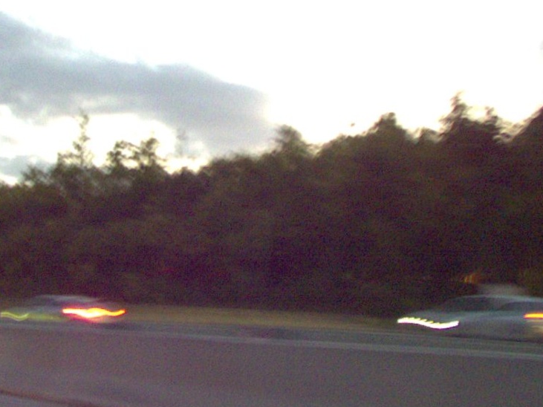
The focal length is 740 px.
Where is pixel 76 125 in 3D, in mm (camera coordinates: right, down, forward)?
(-16996, -6689, 63406)

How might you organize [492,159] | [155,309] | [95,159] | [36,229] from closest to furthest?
1. [492,159]
2. [155,309]
3. [36,229]
4. [95,159]

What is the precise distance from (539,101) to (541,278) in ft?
28.3

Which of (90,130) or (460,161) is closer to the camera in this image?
(460,161)

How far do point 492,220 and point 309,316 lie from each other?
9.10 m

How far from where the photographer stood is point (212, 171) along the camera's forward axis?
57746mm

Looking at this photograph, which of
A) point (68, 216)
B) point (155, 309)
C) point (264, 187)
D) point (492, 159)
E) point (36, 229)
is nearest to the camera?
point (492, 159)

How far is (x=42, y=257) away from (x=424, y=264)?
93.1 feet

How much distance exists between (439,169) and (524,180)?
12.3 feet

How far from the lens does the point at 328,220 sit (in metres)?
42.4

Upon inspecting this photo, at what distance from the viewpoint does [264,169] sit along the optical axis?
44.7 m

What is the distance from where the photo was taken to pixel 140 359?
751cm

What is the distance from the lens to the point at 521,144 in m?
36.2

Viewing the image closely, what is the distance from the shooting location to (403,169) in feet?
128

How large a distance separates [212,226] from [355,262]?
1136 cm

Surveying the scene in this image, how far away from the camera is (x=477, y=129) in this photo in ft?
123

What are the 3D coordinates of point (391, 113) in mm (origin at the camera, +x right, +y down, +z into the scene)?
(7129, -5315, 48419)

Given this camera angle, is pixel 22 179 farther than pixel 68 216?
Yes

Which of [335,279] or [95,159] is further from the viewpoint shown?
[95,159]

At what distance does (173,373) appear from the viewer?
7228mm

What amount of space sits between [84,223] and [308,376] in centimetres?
5203

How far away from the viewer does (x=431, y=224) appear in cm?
3499

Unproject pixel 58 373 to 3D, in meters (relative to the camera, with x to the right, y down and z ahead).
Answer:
(-2.46, 1.91, 8.23)
